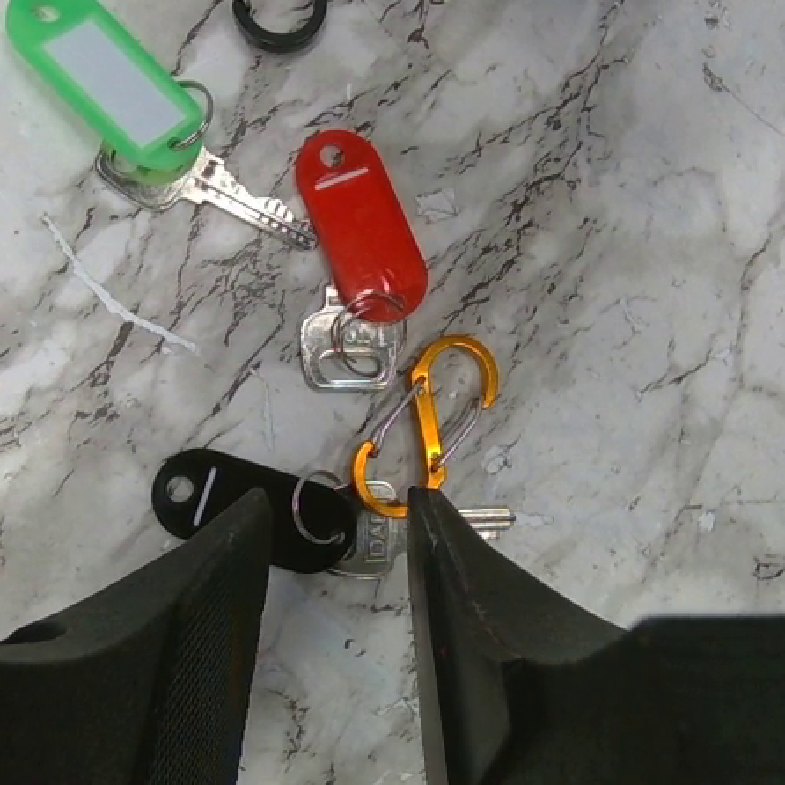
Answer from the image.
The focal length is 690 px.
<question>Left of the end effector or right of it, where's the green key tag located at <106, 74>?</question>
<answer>Left, I think.</answer>
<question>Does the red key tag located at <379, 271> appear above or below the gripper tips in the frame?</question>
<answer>The red key tag located at <379, 271> appears above the gripper tips in the frame.</answer>
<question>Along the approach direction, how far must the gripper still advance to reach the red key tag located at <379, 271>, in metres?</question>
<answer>0.054 metres ahead.</answer>
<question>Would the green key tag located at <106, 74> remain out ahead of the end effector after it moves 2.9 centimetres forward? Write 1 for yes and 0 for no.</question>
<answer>1</answer>
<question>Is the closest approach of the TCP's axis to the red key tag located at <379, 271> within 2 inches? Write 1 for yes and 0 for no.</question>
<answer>1</answer>
